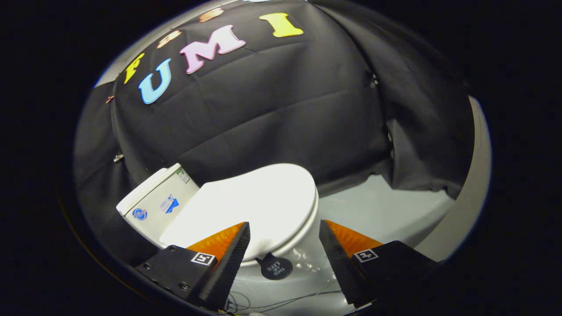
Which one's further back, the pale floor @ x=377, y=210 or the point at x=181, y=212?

The pale floor @ x=377, y=210.

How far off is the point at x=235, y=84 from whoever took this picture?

517 mm.

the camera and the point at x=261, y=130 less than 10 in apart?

No.

